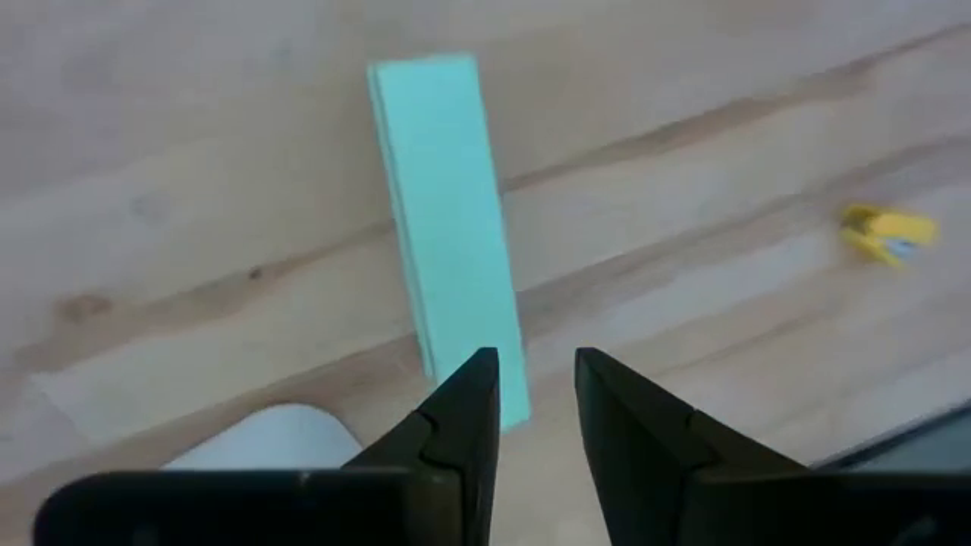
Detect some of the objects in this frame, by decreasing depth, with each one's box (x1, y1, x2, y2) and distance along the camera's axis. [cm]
- yellow plastic clip: [841, 205, 938, 267], 22.2 cm
- white rounded object: [164, 403, 361, 470], 20.3 cm
- mint green rectangular block: [369, 55, 529, 429], 13.6 cm

